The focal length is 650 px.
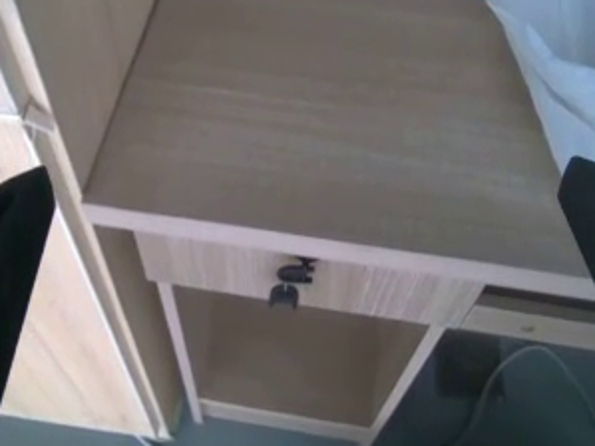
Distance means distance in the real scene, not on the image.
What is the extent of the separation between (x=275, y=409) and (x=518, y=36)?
669mm

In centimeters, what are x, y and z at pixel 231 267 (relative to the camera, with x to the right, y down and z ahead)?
(-5.5, 3.7, 54.6)

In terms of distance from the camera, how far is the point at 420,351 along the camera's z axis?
0.702m

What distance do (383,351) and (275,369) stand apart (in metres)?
0.184

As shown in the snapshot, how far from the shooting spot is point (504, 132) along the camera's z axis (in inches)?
21.60

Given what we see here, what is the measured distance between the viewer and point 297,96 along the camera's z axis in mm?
552

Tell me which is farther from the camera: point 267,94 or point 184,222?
point 267,94

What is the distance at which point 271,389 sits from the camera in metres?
1.006

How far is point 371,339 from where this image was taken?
1052 millimetres

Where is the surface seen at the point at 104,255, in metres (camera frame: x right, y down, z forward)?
(-0.162, 0.028, 0.544)

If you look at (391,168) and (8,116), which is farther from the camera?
(391,168)

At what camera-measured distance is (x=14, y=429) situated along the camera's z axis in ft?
3.465

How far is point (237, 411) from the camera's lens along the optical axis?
1014mm

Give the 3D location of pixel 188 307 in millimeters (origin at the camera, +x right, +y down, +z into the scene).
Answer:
(-131, 100, 777)

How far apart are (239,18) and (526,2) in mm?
243

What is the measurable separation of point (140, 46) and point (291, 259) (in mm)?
231

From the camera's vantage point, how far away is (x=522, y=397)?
1145 mm

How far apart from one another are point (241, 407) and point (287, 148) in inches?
22.79

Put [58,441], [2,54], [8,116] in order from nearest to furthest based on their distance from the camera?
[2,54] → [8,116] → [58,441]

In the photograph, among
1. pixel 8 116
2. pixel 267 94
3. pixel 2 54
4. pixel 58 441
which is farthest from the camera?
pixel 58 441

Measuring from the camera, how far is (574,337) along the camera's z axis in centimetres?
60.5

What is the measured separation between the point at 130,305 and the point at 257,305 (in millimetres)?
425
